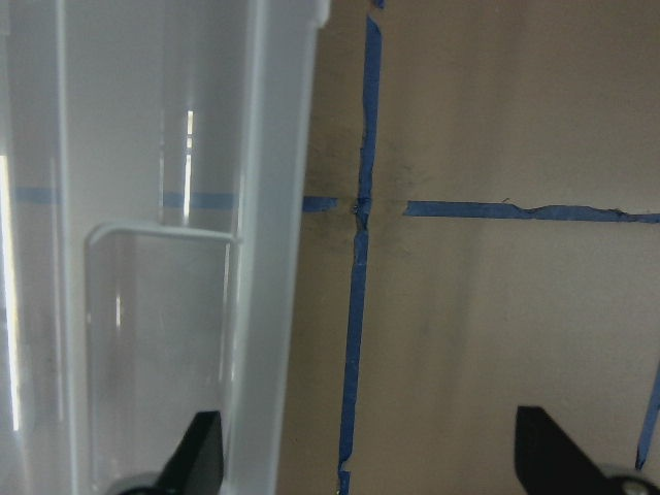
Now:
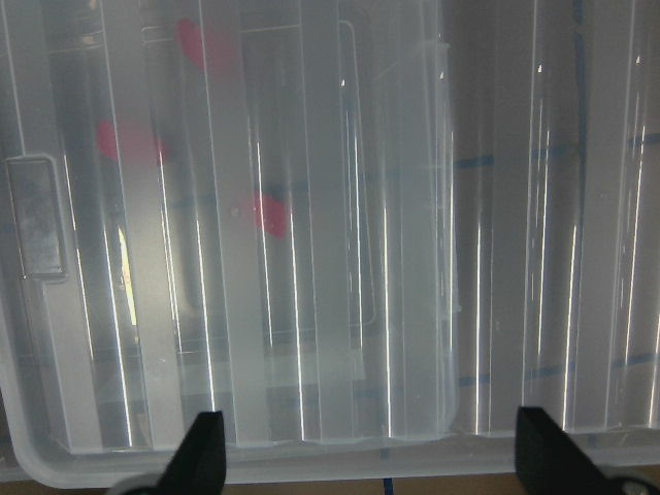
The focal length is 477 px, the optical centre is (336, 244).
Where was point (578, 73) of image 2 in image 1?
[366, 88]
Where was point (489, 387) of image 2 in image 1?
out of view
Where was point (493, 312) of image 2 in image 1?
hidden
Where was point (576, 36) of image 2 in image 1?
[370, 26]
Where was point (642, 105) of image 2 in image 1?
[462, 157]
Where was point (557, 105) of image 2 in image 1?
[328, 134]
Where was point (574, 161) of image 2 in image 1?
[347, 225]
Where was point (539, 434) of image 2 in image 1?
on the gripper
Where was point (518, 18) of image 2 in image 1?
out of view
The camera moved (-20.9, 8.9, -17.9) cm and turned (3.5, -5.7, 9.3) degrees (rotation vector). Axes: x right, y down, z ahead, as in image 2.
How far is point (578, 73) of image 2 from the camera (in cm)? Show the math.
In image 1: (366, 88)
Lens distortion: small
Without the rotation = (366, 88) rotated by (-3.5, 5.7, -9.3) degrees = (390, 112)
Disparity in x = 390 - 578 = -188 px
Pixels from centre = 390 - 336 = 54 px
Depth = (focal length · move right - pixels from centre · move ahead) / disparity = (477 · (-20.9) - 54 · (-17.9)) / (-188) = (-9969.3 - (-966.6)) / (-188) = -9002.7 / (-188) = 47.9 cm
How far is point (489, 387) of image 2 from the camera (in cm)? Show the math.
In image 1: out of view, so can't triangulate
Depth ≈ 53.6 cm
